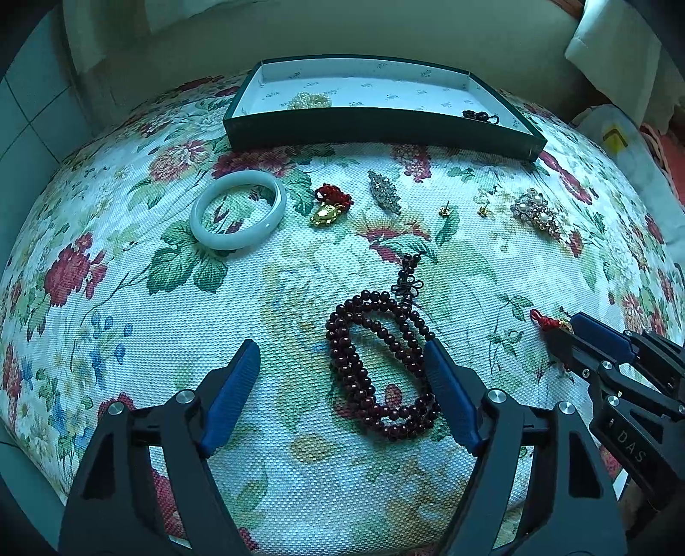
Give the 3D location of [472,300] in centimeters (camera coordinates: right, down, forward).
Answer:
(7.7, 1.4, 14.3)

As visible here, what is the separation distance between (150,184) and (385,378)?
25.1 centimetres

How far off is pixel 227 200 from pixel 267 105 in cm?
15.9

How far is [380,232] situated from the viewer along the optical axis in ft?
0.538

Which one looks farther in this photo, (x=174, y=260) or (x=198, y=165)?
(x=198, y=165)

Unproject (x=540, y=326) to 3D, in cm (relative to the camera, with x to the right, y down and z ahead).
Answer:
(12.9, 3.3, 13.4)

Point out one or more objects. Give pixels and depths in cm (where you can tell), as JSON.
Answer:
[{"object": "dark red bead strand", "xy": [380, 364]}, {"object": "green-walled tray", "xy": [377, 132], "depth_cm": 20.3}]

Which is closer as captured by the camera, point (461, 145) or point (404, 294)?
point (404, 294)

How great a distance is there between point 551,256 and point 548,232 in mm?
25

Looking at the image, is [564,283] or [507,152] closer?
[564,283]

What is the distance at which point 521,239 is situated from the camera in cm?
16.8

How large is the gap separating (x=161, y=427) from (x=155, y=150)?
0.956 feet

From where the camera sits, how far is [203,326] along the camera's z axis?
129mm

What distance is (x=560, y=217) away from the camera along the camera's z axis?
0.187 meters

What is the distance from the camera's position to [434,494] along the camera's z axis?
3.56 inches

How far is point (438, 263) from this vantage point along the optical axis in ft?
0.505

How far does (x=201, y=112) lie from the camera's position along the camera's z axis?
10.06 inches

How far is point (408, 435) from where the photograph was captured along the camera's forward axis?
0.105m
